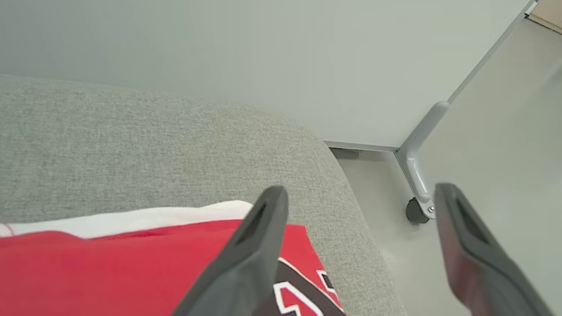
Input: how far is it the surface at [159, 168] to the surface at [93, 178]
I need it in centimeters. Answer in JSON.
Output: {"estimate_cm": 3.9}
Input: What's the range from the camera to the surface at [394, 310]? I need it in centimeters. Answer in JSON.
Output: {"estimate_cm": 25.2}
Input: distance camera the surface at [38, 132]
I need it in centimeters. Answer in JSON.
Output: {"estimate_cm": 25.7}
Input: distance from camera to the surface at [93, 178]? I need it in centimeters. Answer in JSON.
Output: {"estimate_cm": 24.6}
Input: Estimate depth: the surface at [159, 168]. I need it in centimeters. Answer in JSON.
Output: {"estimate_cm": 26.9}
Input: Estimate how far the surface at [289, 137] lies from the surface at [38, 132] in the physical scene. I need it in centimeters. Answer in JSON.
Output: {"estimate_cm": 18.4}
Input: Quick one: depth of the surface at [145, 137]? I need it in centimeters. Answer in JSON.
Output: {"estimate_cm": 28.5}
